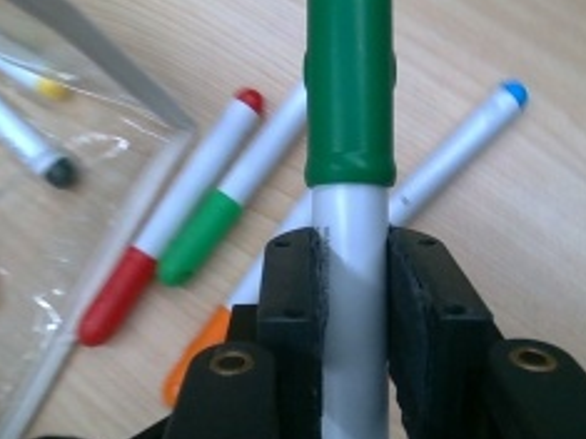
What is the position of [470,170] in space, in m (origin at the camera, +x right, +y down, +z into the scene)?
(0.081, -0.022, 0.248)

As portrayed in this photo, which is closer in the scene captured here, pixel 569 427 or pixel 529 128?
pixel 569 427

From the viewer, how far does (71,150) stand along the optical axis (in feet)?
0.87

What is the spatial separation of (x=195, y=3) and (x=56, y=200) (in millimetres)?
121

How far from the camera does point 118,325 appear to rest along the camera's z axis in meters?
0.24

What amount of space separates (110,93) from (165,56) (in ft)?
0.11

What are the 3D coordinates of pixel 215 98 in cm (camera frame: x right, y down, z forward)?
(-3.8, -5.9, 26.7)

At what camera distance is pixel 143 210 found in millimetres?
250

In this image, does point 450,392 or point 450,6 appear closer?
point 450,392

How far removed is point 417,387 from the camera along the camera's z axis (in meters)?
0.08

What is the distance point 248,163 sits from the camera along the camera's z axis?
0.797 feet

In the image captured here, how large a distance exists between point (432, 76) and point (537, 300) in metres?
0.11

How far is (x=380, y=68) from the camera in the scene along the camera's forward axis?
11.0 centimetres

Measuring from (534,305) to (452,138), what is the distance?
0.270ft

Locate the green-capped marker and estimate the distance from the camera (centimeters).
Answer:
[350, 123], 10.6 centimeters

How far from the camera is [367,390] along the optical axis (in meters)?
0.10

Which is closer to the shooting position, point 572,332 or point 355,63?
point 355,63

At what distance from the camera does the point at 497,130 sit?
0.810 feet
